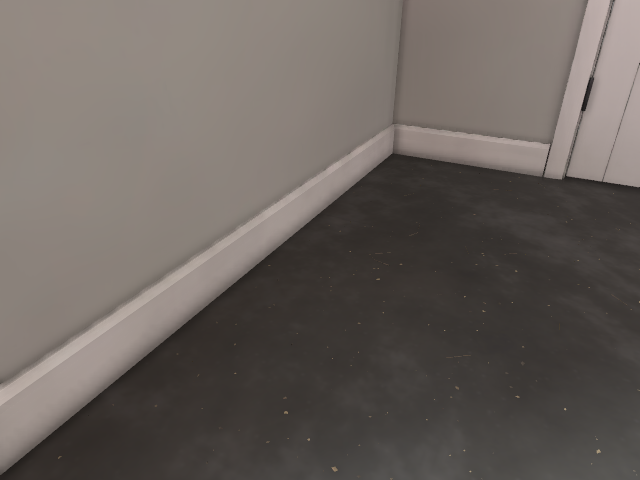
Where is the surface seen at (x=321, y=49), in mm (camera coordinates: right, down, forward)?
(3, -419, 1026)

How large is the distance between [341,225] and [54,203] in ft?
2.241

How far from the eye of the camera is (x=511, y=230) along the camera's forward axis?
1108 mm

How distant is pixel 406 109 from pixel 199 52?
0.990 metres

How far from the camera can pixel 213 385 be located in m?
0.663

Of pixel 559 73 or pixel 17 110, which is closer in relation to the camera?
pixel 17 110

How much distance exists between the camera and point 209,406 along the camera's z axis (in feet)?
2.067

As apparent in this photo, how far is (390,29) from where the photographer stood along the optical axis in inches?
54.21

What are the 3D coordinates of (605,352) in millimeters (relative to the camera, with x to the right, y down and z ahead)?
(450, 177, 735)

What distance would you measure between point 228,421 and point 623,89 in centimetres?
131.4

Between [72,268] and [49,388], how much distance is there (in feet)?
0.487

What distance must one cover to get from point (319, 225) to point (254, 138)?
0.316m

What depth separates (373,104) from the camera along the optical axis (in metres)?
1.390

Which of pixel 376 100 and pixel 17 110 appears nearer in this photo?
pixel 17 110

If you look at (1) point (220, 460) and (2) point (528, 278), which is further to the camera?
(2) point (528, 278)

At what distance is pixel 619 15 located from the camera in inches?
47.30

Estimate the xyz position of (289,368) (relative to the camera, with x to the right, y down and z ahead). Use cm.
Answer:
(-4.5, 19.1, 69.5)

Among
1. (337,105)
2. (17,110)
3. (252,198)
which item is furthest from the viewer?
(337,105)

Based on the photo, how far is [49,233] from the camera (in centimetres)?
54.0

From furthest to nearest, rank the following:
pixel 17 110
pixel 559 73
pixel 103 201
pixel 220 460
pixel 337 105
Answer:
1. pixel 559 73
2. pixel 337 105
3. pixel 103 201
4. pixel 220 460
5. pixel 17 110

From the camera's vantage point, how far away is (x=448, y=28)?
139.2 centimetres

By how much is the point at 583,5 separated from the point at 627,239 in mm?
632

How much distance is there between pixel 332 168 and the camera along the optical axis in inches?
47.18
